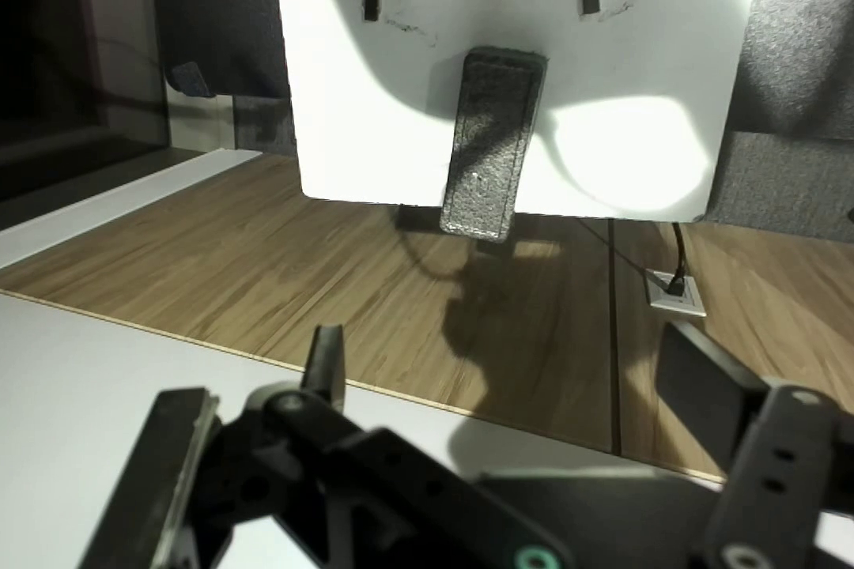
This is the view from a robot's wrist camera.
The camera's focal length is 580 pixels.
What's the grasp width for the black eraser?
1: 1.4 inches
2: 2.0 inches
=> 2
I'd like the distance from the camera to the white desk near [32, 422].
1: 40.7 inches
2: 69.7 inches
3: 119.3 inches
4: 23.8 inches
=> 4
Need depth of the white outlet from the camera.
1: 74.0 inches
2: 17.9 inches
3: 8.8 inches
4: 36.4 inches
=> 4
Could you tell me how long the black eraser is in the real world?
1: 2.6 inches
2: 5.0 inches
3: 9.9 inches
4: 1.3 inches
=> 2
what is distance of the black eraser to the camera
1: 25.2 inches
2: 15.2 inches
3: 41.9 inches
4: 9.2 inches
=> 2
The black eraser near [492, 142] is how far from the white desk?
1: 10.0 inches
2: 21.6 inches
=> 2
